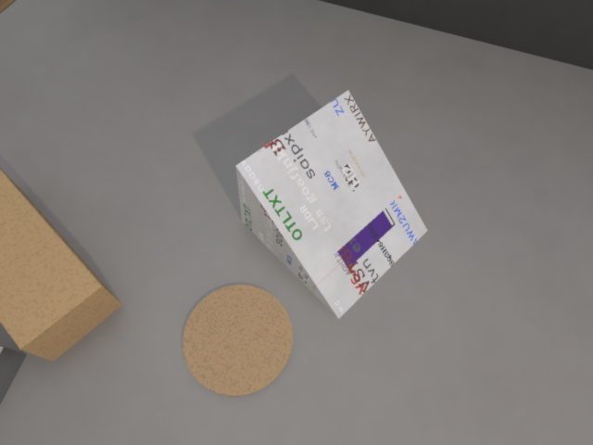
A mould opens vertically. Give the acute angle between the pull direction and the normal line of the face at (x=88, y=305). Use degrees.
90

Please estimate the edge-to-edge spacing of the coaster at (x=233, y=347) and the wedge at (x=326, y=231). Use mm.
29

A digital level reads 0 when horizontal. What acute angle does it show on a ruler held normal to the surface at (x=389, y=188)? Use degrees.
56

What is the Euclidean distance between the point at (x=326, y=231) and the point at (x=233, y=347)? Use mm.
125

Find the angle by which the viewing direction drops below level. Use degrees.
60

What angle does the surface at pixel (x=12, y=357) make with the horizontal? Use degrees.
90

